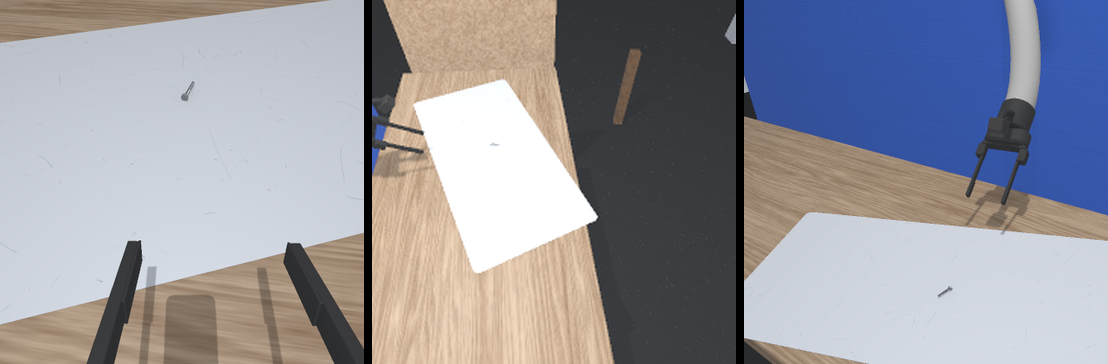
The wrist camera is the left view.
### Depth-wise, how much farther is the spot at pixel (45, 87) than the spot at pixel (361, 142)?
2.1 inches

### Depth-wise, how much farther is the bolt at (186, 94) than the spot at pixel (52, 170)?
1.5 inches

### Depth-wise, how much farther is the spot at pixel (107, 110) than the spot at pixel (231, 234)?
2.9 inches

